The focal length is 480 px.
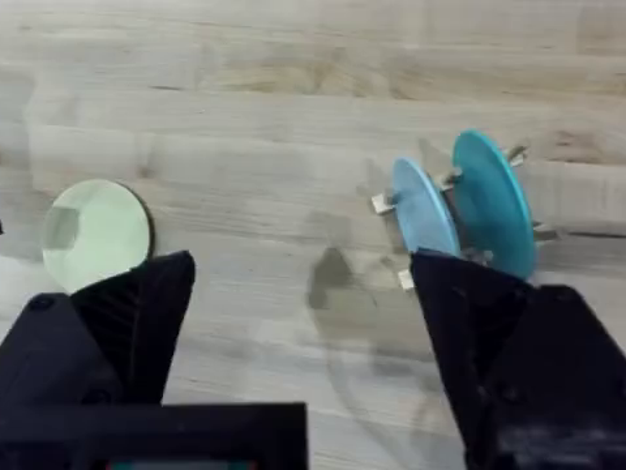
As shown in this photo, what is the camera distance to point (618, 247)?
1.291 ft

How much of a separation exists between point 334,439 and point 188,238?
0.224 meters

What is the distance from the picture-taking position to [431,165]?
0.418 meters

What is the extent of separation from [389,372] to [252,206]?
0.627 ft

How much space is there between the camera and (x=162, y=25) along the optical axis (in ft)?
1.518

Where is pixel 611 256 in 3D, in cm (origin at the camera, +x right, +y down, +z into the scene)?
(24.1, 1.7, 39.4)

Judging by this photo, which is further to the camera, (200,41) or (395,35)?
(200,41)

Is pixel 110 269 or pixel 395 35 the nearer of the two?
pixel 395 35

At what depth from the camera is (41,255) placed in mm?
472

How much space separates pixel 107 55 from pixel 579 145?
445mm

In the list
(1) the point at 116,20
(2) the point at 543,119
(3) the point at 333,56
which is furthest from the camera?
(1) the point at 116,20

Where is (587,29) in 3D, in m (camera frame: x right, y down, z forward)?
(0.230, -0.172, 0.403)

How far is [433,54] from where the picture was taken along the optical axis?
422 mm

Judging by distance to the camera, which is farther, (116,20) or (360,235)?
(116,20)

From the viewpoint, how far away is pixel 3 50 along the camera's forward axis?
489 millimetres

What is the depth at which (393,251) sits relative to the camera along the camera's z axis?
0.420 metres

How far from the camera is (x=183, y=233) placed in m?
0.450

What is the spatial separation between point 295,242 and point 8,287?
0.300 meters

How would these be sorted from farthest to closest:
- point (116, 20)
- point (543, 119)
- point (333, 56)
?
point (116, 20) → point (333, 56) → point (543, 119)

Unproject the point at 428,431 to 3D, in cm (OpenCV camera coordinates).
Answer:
(9.8, 16.7, 41.0)

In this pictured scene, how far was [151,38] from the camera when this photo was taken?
46.4 cm

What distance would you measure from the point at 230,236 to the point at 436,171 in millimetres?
194

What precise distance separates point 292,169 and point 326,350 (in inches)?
6.54
